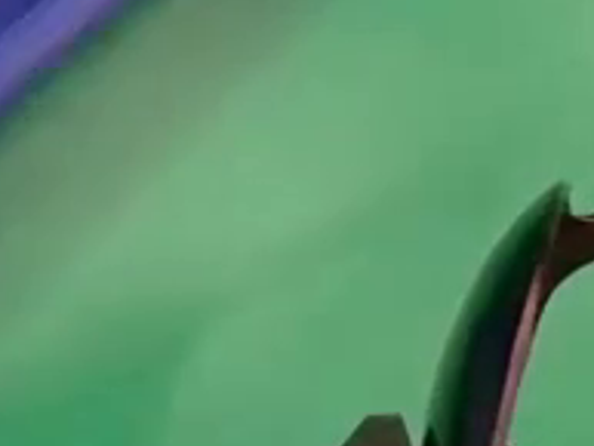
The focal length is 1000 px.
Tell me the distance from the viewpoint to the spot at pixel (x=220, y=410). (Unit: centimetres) 24.8
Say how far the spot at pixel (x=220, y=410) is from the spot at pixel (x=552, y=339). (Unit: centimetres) 10.0
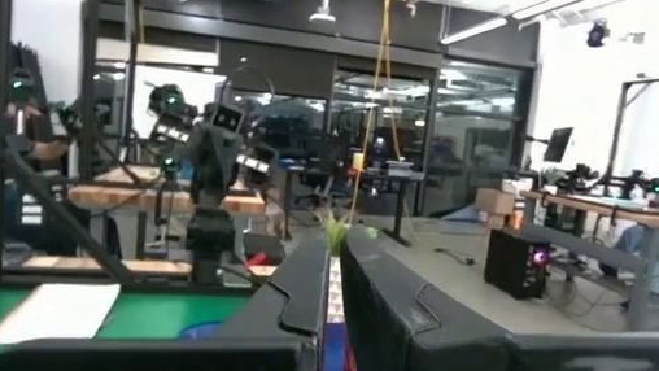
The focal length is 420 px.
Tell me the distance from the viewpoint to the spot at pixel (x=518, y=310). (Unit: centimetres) 311.4
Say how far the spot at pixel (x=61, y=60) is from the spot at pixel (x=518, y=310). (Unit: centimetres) 426.6
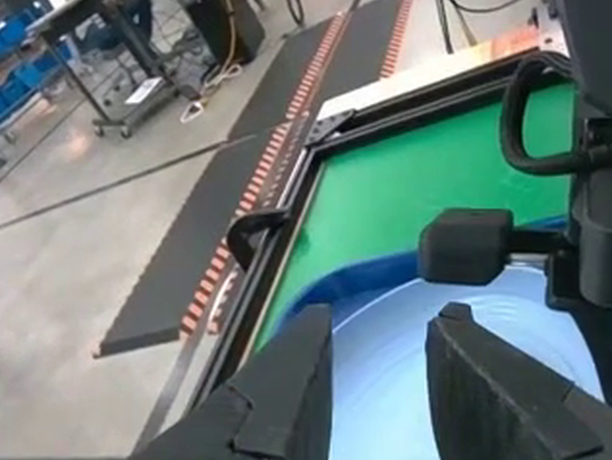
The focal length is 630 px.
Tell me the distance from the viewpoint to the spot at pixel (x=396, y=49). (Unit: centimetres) 322.2
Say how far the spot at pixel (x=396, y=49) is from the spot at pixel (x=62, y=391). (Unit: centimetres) 224.6
